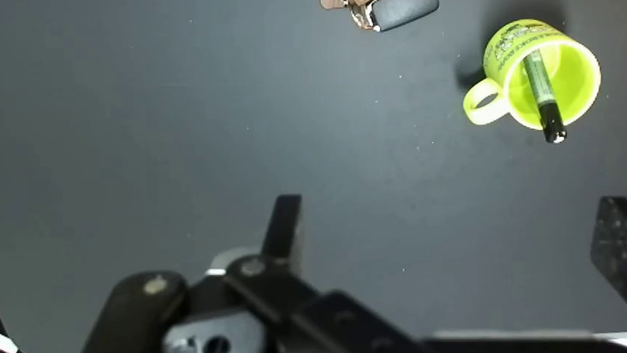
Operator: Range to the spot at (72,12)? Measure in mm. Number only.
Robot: 575
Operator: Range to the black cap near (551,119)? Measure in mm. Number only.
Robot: 484
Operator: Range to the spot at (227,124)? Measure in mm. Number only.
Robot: 624
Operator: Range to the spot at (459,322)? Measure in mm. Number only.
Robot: 740
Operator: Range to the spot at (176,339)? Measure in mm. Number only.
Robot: 108
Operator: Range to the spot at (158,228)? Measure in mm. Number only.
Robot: 695
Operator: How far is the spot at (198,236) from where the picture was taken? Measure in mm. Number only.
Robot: 697
